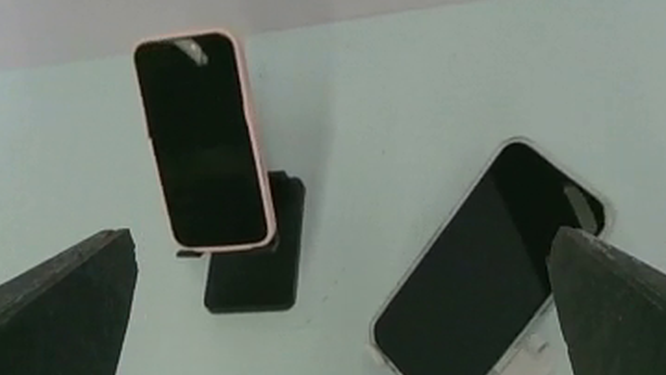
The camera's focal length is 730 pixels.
<question>In the camera's view, would moving the gripper a little to the left bring it sideways nearer to the pink-cased phone seen at column 175, row 36?
(A) no
(B) yes</question>
<answer>B</answer>
<question>Moving sideways, through which edge could the pink-cased phone seen at column 175, row 36 leave the frame after the shorter trip: right or left?
(A) right
(B) left</question>
<answer>B</answer>
